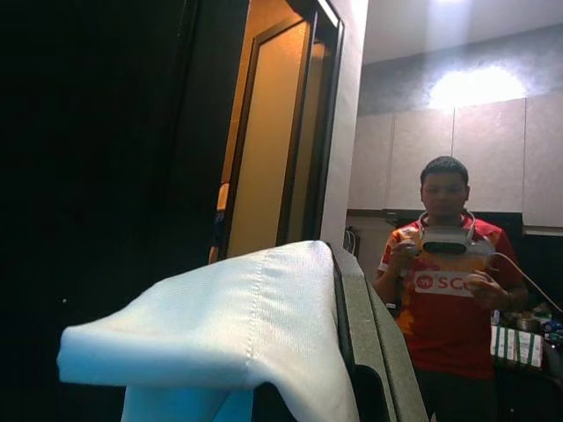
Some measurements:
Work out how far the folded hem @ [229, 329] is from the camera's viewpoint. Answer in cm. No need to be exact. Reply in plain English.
Measured from the camera, the folded hem @ [229, 329] is 7cm away.
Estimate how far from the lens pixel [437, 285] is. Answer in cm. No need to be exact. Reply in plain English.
From the viewpoint of this photo, pixel [437, 285] is 124cm away.
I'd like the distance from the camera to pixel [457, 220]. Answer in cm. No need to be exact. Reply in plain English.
The estimated depth of pixel [457, 220] from the camera is 129cm.
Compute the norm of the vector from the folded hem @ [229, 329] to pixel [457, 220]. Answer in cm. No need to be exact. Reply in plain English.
A straight line from the folded hem @ [229, 329] to pixel [457, 220] would be 139cm long.
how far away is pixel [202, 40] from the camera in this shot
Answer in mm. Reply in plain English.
The distance between the lens and pixel [202, 40] is 480mm.
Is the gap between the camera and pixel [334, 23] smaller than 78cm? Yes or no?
No
